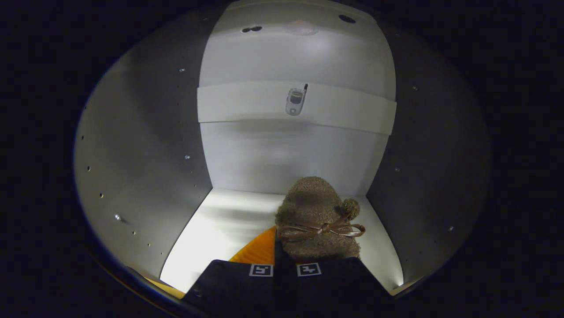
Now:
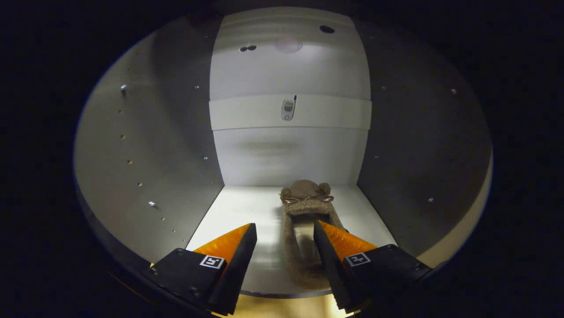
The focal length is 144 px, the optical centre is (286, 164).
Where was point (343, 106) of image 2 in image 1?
[363, 103]
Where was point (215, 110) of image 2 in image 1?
[204, 99]
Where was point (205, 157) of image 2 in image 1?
[187, 156]
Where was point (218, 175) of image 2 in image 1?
[205, 176]
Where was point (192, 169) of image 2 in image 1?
[169, 172]
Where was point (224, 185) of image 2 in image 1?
[212, 188]
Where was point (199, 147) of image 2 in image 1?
[180, 144]
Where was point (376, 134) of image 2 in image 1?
[397, 142]
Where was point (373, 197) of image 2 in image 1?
[384, 213]
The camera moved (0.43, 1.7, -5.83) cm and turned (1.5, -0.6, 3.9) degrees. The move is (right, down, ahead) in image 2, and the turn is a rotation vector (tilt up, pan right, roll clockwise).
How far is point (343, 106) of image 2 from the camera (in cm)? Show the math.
In image 1: (363, 103)
Lens distortion: too large to triangulate
Depth ≈ 25.0 cm
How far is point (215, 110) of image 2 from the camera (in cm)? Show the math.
In image 1: (204, 99)
Lens distortion: too large to triangulate
Depth ≈ 25.0 cm
